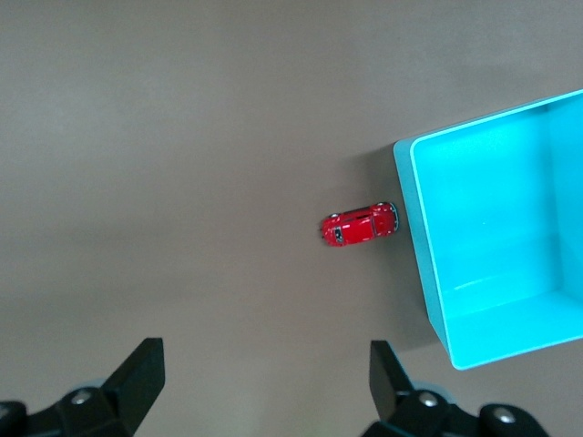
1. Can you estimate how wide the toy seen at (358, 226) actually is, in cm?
4.7 cm
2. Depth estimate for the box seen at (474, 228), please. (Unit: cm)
53.0 cm
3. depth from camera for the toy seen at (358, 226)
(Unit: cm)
49.3 cm
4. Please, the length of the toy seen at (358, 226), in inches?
4.4 in
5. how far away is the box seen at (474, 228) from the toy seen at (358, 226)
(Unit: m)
0.186 m
